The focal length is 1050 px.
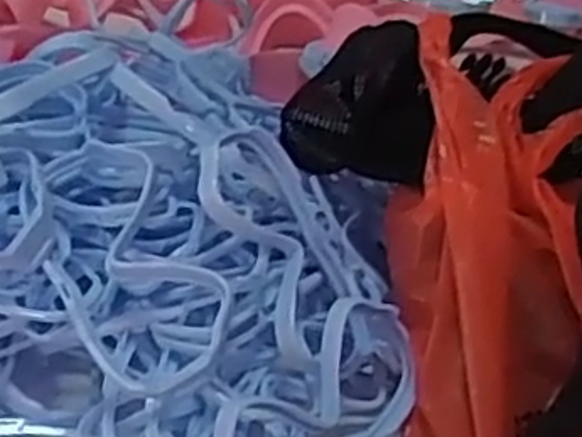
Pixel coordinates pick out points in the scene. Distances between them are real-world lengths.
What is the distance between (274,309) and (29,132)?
0.172 meters

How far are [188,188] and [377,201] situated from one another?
0.136 meters

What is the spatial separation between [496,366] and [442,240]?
0.247ft

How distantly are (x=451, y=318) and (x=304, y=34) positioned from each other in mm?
416

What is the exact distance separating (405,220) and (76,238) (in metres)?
0.188

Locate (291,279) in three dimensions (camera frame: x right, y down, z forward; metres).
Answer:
(0.000, 0.034, 0.583)

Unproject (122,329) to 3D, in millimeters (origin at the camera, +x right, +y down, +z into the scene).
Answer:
(-91, 60, 571)

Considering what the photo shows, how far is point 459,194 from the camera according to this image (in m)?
0.548

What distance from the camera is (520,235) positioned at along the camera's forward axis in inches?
21.92

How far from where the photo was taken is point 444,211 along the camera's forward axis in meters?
0.558

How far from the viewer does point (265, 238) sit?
1.868 feet

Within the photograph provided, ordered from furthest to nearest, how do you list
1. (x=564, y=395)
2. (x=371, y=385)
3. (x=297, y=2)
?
(x=297, y=2), (x=371, y=385), (x=564, y=395)

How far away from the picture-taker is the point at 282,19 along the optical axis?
2.909 ft

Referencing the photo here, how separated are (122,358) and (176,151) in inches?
4.86

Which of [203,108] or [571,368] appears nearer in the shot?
[571,368]

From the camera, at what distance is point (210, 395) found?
56.4 cm

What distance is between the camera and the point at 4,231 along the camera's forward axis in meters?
0.612

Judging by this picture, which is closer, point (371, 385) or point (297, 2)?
point (371, 385)

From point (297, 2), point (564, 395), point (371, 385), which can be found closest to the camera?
point (564, 395)

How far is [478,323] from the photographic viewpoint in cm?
53.4

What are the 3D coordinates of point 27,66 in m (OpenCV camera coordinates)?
(-0.157, -0.091, 0.632)

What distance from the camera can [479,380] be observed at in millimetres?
533
